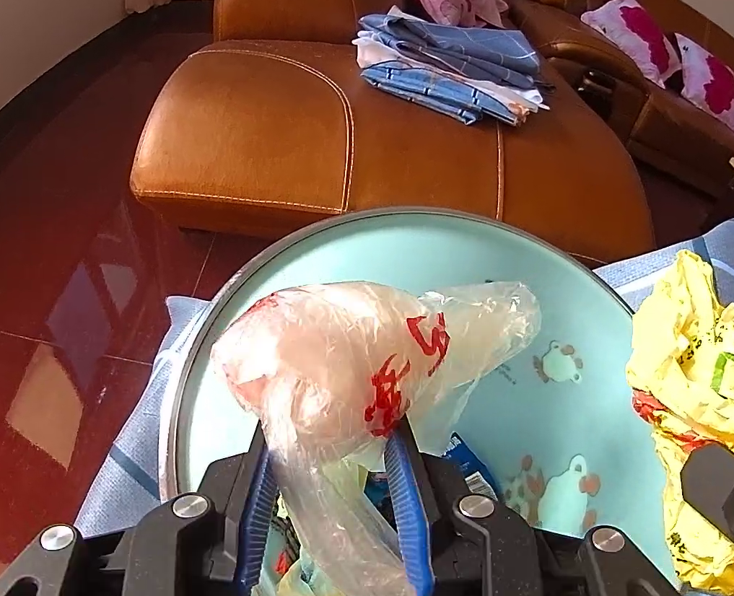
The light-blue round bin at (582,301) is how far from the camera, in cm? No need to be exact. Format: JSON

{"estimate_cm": 21}

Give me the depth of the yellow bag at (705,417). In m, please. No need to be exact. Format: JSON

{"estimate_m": 0.09}

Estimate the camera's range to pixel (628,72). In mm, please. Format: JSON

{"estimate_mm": 1370}

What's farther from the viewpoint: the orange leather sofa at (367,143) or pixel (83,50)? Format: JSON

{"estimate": "pixel (83,50)"}

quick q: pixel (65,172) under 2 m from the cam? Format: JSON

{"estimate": true}

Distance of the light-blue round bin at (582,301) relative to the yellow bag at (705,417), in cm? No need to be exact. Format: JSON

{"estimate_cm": 12}

